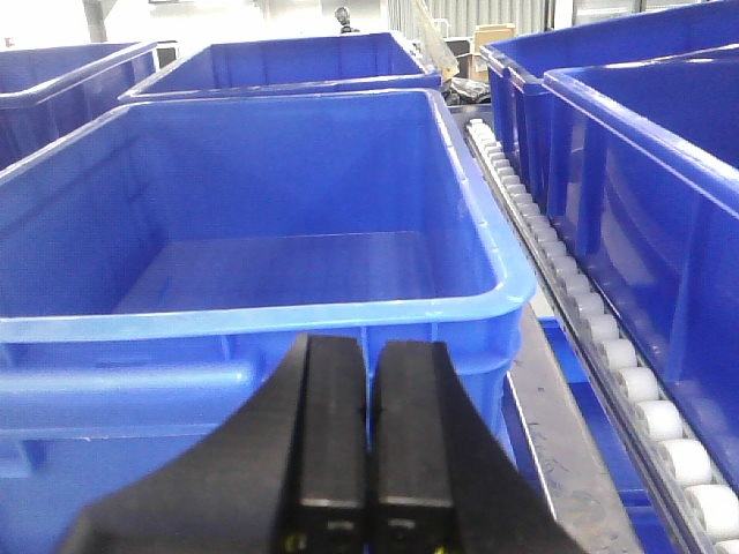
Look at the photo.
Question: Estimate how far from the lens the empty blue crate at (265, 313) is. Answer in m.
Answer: 0.213 meters.

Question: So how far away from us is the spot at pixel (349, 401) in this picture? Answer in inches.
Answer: 3.9 inches.

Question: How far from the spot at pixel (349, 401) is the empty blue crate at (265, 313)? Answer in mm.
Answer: 119 millimeters.

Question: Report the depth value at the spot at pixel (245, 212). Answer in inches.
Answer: 24.7 inches.

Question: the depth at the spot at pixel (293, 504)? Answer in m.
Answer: 0.074 meters.

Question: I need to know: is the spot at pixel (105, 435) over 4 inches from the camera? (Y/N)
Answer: Y.

